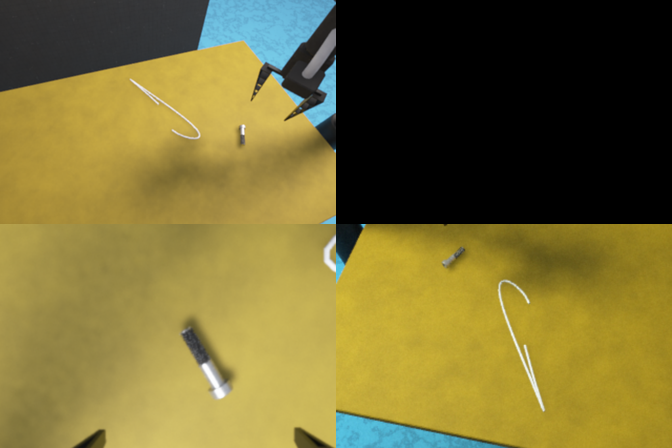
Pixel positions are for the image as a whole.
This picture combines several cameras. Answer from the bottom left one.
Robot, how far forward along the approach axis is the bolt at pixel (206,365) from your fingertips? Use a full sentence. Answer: The remaining forward travel before the fingers are even with the bolt at pixel (206,365) is 0.126 meters.
